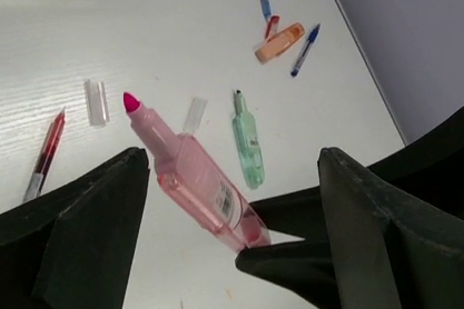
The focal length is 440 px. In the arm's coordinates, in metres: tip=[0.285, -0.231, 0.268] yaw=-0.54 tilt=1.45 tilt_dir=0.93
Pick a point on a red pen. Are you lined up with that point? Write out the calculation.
Red pen: pixel (49, 148)
Spot straight below the gripper: (185, 179)
Offset right in the picture ≈ -0.004 m
Offset up in the picture ≈ 0.091 m
Picture right, in the arm's axes = (cos(yaw), sin(yaw)) = (cos(-0.54), sin(-0.54)) = (0.858, -0.514)
Picture up, in the arm's axes = (-sin(yaw), cos(yaw)) = (0.514, 0.858)
Move = offset right * picture right + offset up * picture up = -0.004 * (0.858, -0.514) + 0.091 * (0.514, 0.858) = (0.043, 0.080) m
New position = tip + move = (0.285, -0.231) + (0.043, 0.080) = (0.328, -0.151) m
Distance to move = sqrt(0.043^2 + 0.080^2) = 0.091 m
Lined up (within 0.02 m)? 0.091 >= 0.02, so no
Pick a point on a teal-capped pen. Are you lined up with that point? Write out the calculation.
Teal-capped pen: pixel (244, 122)
Spot straight below the gripper: (185, 179)
Offset right in the picture ≈ 0.199 m
Offset up in the picture ≈ 0.182 m
Picture right, in the arm's axes = (cos(yaw), sin(yaw)) = (cos(-0.54), sin(-0.54)) = (0.858, -0.514)
Picture up, in the arm's axes = (-sin(yaw), cos(yaw)) = (0.514, 0.858)
Move = offset right * picture right + offset up * picture up = 0.199 * (0.858, -0.514) + 0.182 * (0.514, 0.858) = (0.264, 0.054) m
New position = tip + move = (0.285, -0.231) + (0.264, 0.054) = (0.549, -0.177) m
Distance to move = sqrt(0.264^2 + 0.054^2) = 0.269 m
Lined up (within 0.02 m)? 0.269 >= 0.02, so no
